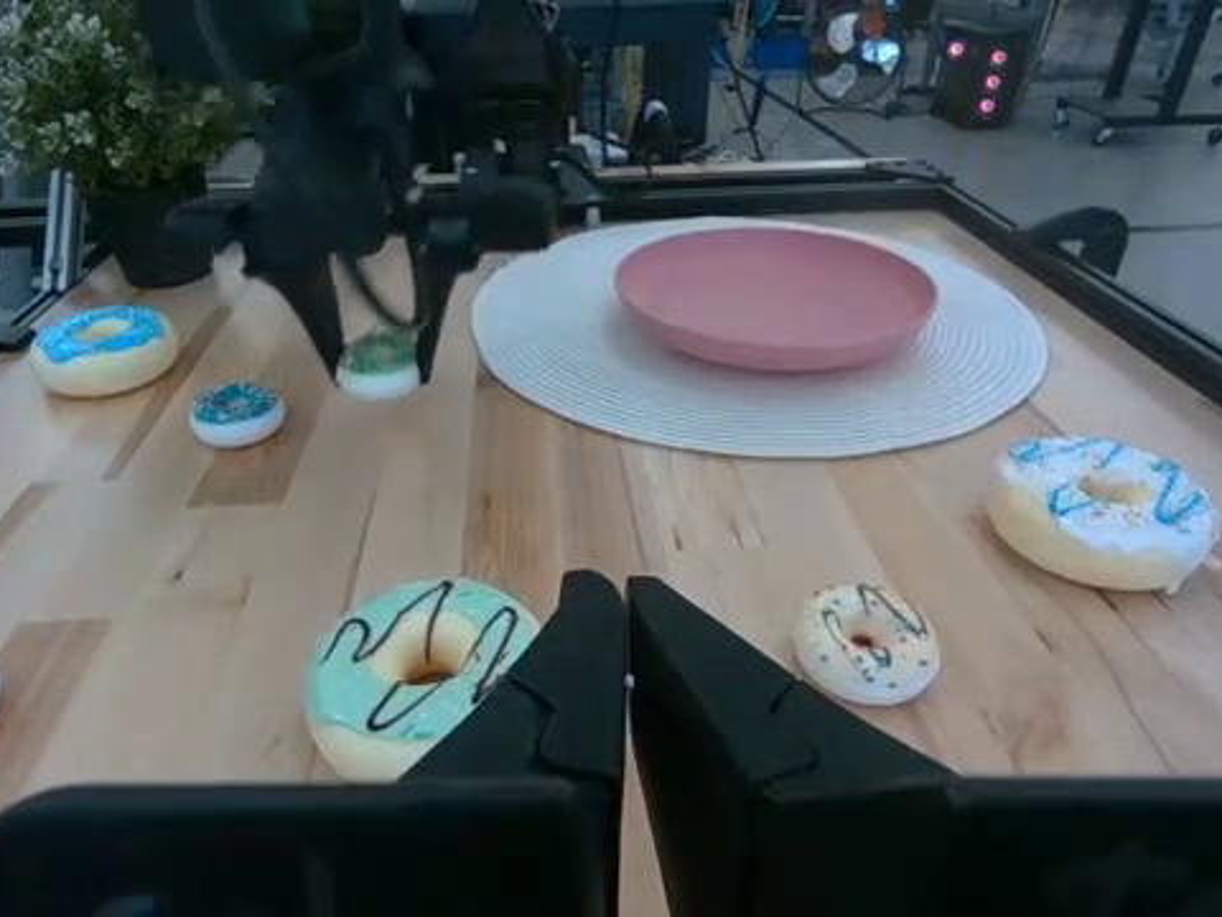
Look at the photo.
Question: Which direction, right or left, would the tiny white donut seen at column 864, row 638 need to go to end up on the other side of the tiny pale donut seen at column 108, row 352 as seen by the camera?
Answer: left

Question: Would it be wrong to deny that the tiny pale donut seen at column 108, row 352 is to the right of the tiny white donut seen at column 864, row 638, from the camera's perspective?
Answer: no

